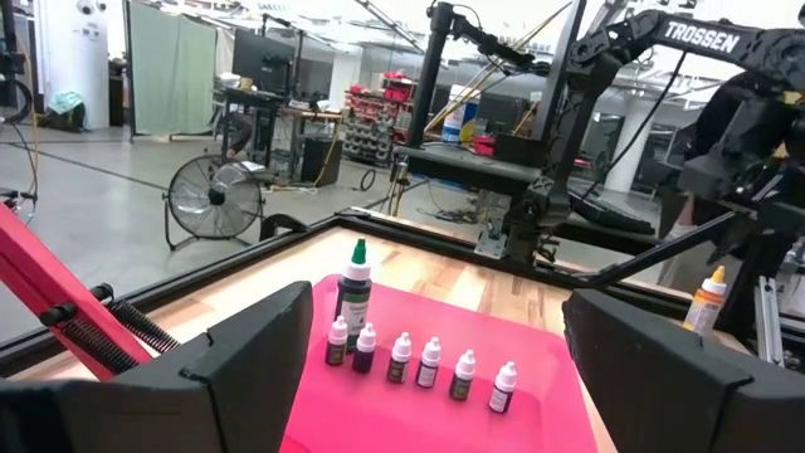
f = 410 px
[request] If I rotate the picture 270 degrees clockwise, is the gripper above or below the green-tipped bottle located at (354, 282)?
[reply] Above.
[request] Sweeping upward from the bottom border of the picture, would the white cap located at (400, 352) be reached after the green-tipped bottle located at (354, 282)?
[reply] No.
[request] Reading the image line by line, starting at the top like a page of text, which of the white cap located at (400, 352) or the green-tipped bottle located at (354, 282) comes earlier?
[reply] The green-tipped bottle.
